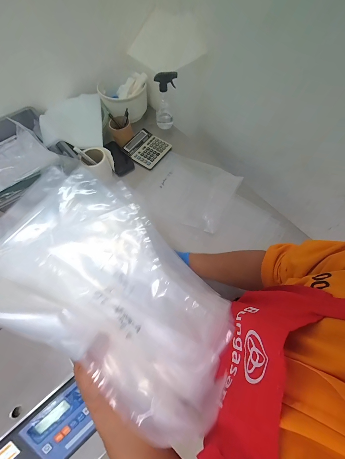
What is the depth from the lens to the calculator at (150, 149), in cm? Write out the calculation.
Opposite edges: (158, 137), (135, 162)
Physical size parallel to the image plane ≈ 13.8 cm
Size in pixels = √((158 − 135)² + (162 − 137)²) = 34 px
Focal length ≈ 200 px
Depth = focal length × physical size ÷ size in pixels = 200 × 13.8 ÷ 34 = 81.2 cm
